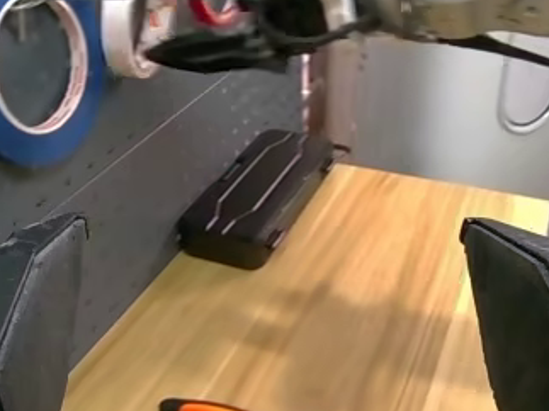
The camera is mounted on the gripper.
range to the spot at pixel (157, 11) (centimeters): 45.0
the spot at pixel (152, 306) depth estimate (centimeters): 52.1
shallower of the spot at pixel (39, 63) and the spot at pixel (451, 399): spot at pixel (39, 63)
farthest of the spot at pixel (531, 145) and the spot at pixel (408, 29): spot at pixel (531, 145)
